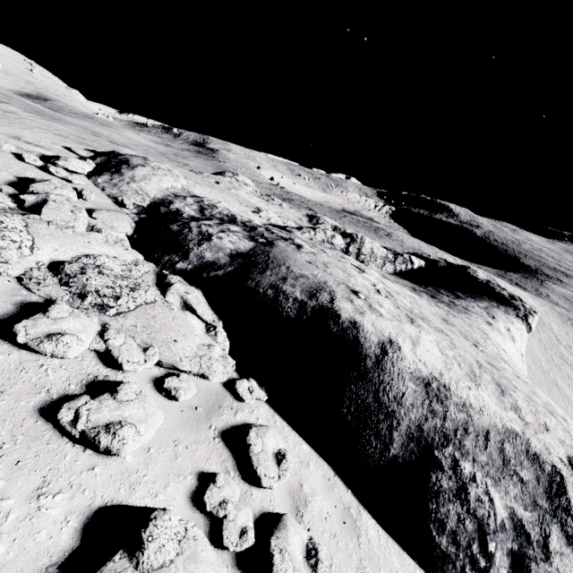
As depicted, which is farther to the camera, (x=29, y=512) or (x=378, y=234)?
(x=378, y=234)

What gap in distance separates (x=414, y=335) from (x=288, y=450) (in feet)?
13.1

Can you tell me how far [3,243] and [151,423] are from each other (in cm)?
388

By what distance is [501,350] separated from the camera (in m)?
12.0

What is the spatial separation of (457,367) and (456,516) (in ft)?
9.77

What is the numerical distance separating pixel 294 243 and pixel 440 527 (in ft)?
25.3

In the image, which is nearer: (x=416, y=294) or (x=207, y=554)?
(x=207, y=554)

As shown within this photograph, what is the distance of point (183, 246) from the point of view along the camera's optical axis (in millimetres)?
7539

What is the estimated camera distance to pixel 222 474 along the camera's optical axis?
3988 mm

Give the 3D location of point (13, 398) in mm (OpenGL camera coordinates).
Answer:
(-3184, -1312, -3346)

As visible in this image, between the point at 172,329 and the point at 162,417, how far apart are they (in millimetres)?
1655

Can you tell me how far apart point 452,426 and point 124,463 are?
5.99m

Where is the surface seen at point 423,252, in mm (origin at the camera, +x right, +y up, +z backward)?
(22815, 5760, -47875)

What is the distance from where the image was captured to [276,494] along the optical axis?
4.38m

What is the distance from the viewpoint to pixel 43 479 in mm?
2947

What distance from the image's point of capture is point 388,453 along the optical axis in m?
5.63

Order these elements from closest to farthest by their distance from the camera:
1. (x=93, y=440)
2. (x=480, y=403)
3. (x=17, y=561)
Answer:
1. (x=17, y=561)
2. (x=93, y=440)
3. (x=480, y=403)

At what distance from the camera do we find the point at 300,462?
518 cm

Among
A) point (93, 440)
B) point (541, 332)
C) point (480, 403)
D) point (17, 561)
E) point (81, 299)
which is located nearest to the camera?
point (17, 561)

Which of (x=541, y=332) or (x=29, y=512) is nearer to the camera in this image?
(x=29, y=512)

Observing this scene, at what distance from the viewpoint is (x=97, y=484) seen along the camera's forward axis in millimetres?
3174

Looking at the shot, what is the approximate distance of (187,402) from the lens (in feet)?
15.6

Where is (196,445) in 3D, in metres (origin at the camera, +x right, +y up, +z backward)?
(-1.33, -2.35, -4.24)
